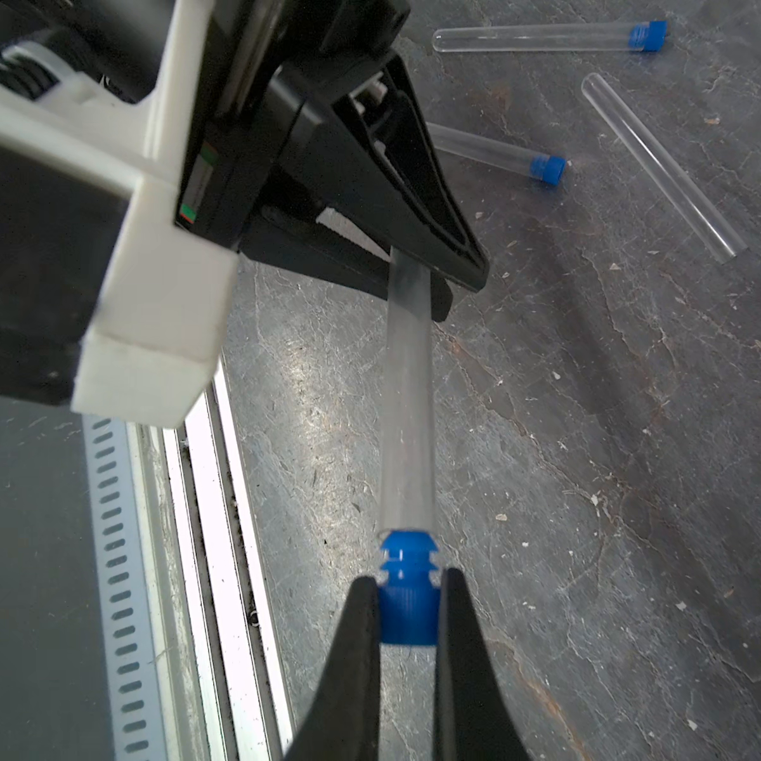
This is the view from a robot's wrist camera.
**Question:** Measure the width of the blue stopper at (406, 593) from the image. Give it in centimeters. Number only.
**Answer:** 1.2

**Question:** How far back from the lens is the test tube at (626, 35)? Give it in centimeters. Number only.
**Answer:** 30.0

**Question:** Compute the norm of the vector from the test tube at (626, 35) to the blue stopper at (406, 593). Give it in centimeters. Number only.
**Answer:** 37.3

